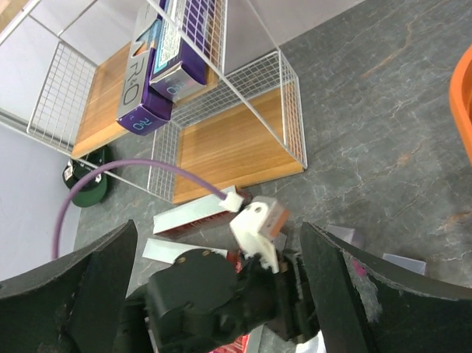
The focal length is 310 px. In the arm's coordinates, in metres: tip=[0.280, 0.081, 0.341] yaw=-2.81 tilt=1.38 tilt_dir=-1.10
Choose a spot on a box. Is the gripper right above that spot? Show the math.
Box: pixel (144, 110)
Where the gripper would land: (371, 296)
Offset right in the picture ≈ -0.122 m
Offset up in the picture ≈ 0.164 m
Picture right, in the arm's axes = (cos(yaw), sin(yaw)) = (cos(-2.81), sin(-2.81)) = (-0.946, -0.326)
Picture up, in the arm's axes = (-sin(yaw), cos(yaw)) = (0.326, -0.946)
Move = offset right × picture right + offset up × picture up = -0.122 × (-0.946, -0.326) + 0.164 × (0.326, -0.946) = (0.169, -0.115) m
New position = tip + move = (0.280, 0.081) + (0.169, -0.115) = (0.449, -0.034) m
Length of the move = √(0.169² + (-0.115)²) = 0.204 m
Lined up (within 0.02 m)? 0.204 ≥ 0.02, so no
